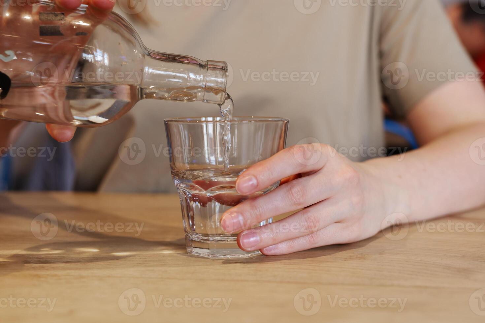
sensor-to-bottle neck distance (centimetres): 47.7
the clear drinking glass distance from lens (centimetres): 45.1
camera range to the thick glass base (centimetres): 45.9
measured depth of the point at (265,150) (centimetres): 45.5
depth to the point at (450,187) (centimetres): 58.0
